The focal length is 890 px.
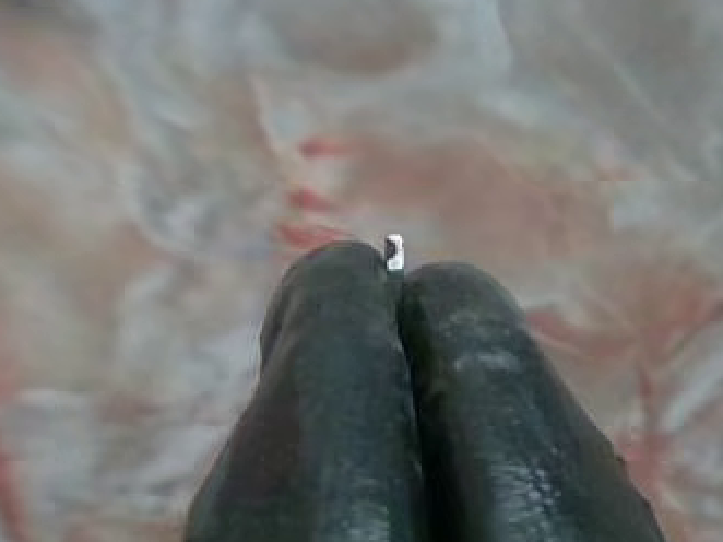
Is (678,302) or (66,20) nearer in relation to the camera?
(66,20)

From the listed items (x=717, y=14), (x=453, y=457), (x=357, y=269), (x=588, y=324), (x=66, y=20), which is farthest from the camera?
(x=588, y=324)

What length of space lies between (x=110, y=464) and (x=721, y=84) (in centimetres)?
32.6

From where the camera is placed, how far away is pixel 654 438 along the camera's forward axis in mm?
490

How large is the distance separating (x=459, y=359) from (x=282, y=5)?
0.269 m

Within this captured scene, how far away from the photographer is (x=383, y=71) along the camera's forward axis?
33.9 centimetres

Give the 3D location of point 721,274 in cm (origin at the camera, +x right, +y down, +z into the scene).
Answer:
(17.8, 0.1, 43.6)

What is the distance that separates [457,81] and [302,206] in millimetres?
80

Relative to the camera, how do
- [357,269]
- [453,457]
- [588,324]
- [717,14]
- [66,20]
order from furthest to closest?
[588,324] → [717,14] → [66,20] → [357,269] → [453,457]

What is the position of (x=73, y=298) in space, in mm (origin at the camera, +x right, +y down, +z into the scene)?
(-121, 11, 361)

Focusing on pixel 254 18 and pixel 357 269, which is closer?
pixel 357 269

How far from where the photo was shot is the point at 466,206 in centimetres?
38.1

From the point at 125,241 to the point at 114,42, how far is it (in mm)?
82

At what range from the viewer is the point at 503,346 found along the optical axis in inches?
2.89

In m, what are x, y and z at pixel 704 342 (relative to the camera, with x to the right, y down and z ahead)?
(0.178, 0.037, 0.459)

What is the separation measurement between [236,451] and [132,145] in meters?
0.286

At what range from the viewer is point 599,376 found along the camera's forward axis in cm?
45.4

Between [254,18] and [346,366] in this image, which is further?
[254,18]

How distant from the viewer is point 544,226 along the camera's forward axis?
0.396 m

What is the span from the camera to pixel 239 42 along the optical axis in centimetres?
32.0

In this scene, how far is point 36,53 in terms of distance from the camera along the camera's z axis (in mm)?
305

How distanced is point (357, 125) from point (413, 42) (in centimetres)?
3.9

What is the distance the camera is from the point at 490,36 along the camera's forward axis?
1.122ft
